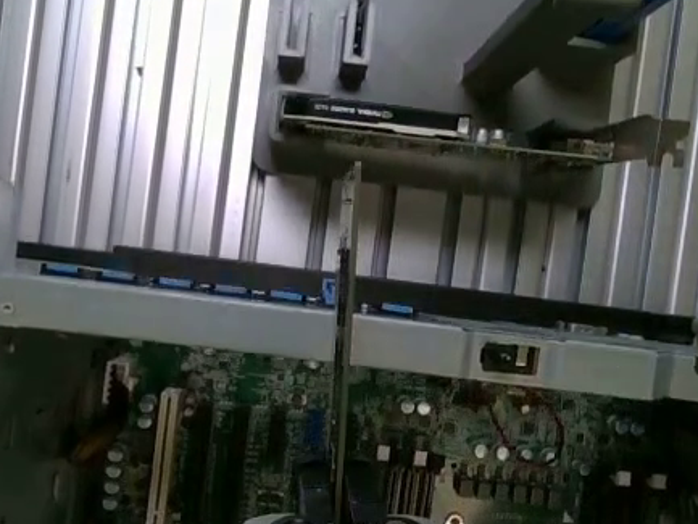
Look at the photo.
From the viewpoint of this photo, the point at (608,431) is 379 millimetres away.
The distance between the lens and the point at (266,268) is 360 millimetres.
The estimated depth of the point at (695,181) from the camera is 410 millimetres.
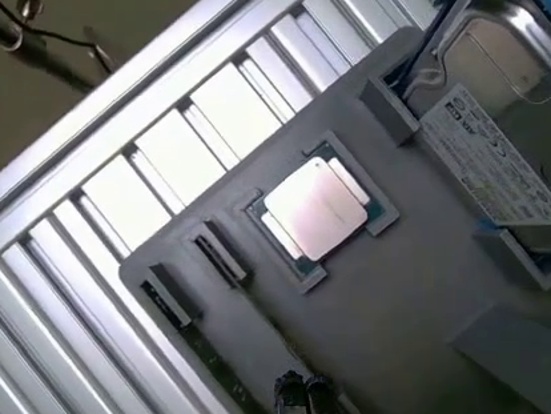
From the viewpoint of this photo, the point at (459,316) is 269 millimetres away.
The distance between the lens and the point at (371,112) is 275 millimetres.
The estimated depth of the point at (72,140) from the camera is 292 millimetres.
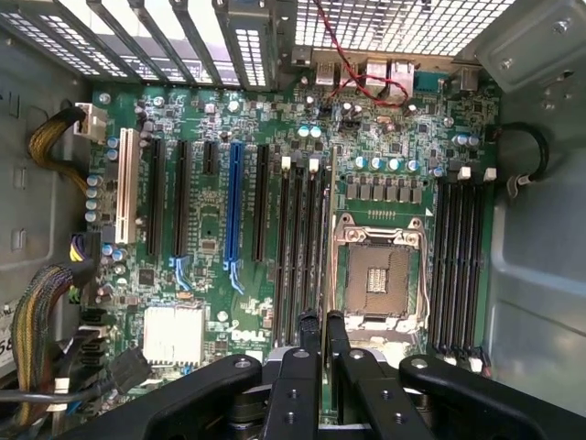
From the viewpoint of this photo, the point at (37,318) is 200 millimetres away.
The distance between the lens and the point at (544,407) is 80 millimetres.
The estimated depth of the point at (104,132) from the camera is 275 millimetres.
